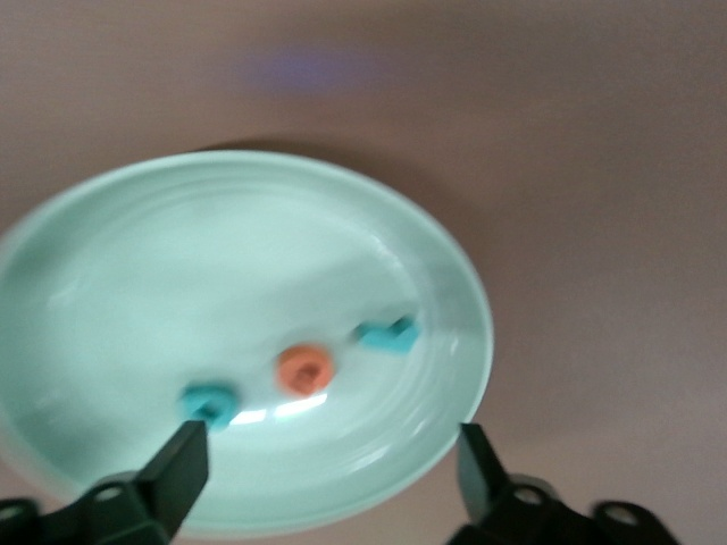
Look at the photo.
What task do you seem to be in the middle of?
I seem to be picking up or placing small coloured pieces on a plate.
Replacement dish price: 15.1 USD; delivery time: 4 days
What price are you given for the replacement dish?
15.1 USD
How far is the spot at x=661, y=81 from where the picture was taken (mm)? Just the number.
162
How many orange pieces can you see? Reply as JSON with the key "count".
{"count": 1}
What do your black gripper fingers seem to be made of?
Black plastic, it seems
